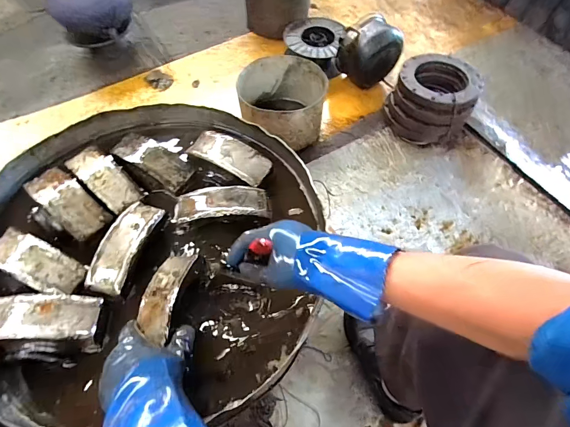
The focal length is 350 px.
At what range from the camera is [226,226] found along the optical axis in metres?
0.606

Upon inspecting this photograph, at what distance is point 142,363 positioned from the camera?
1.328 ft

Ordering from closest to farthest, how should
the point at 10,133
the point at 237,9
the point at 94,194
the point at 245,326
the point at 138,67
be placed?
the point at 245,326
the point at 94,194
the point at 10,133
the point at 138,67
the point at 237,9

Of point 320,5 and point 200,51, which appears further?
point 320,5

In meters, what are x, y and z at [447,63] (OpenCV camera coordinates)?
(0.517, -0.476, 1.100)

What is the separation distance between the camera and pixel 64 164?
0.620m

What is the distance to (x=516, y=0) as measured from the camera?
4.979 ft

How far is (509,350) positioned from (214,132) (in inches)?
21.99

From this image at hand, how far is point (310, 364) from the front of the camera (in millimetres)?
775

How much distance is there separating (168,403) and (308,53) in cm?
122.0

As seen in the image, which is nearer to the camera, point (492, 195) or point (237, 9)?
point (492, 195)

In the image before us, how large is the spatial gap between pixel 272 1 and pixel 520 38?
1.054m

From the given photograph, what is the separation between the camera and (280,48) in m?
1.412

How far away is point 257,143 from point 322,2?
125.8 centimetres

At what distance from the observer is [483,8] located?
156.9cm

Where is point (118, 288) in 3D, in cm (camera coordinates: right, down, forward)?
(-25.0, 11.3, 52.2)

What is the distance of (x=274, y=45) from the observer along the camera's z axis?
1424 millimetres

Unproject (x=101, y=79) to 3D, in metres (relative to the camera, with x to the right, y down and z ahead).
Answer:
(-0.689, -0.506, 1.304)

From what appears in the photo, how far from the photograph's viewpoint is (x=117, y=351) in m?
0.429

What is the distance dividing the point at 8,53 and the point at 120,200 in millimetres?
1207

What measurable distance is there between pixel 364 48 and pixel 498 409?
1109 millimetres

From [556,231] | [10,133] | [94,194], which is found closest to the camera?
[94,194]

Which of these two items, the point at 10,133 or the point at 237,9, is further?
the point at 237,9
